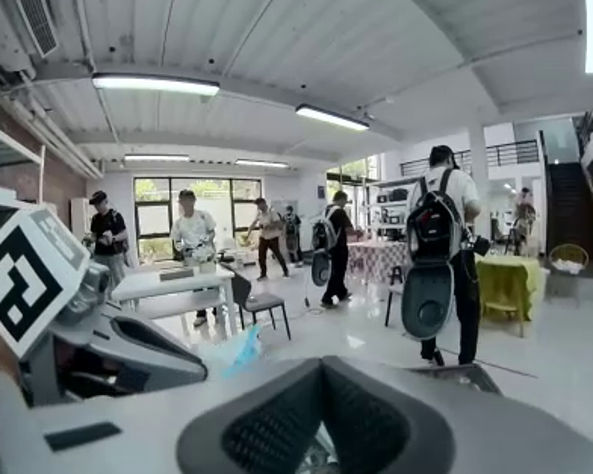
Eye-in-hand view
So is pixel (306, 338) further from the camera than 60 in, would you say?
yes
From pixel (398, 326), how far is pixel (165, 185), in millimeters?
5320 mm
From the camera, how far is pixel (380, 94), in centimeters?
278.7 cm
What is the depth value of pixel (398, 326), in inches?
84.8 in
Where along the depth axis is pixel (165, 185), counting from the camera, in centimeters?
487.0 cm
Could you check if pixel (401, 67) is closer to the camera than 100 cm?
no
